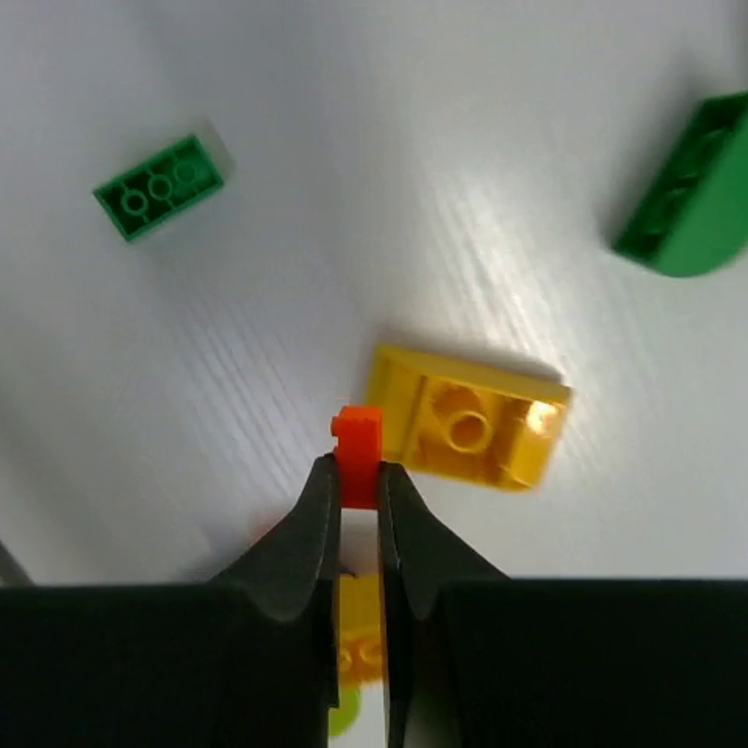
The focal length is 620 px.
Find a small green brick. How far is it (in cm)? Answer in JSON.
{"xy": [176, 178], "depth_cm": 16.9}
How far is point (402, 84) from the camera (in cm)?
16.9
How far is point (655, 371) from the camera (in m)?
0.20
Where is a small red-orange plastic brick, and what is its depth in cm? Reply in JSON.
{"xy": [356, 427], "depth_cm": 13.5}
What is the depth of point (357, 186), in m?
0.18
